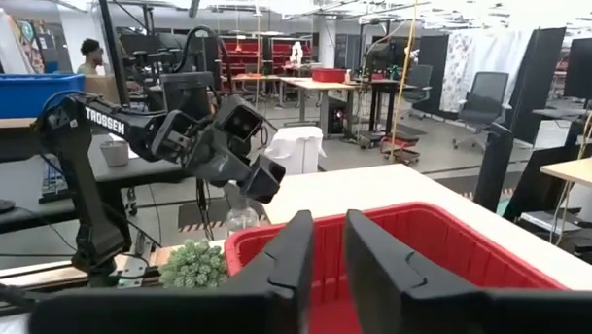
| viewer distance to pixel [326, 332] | 58 cm |
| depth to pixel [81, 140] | 60 cm |
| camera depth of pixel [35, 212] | 84 cm |
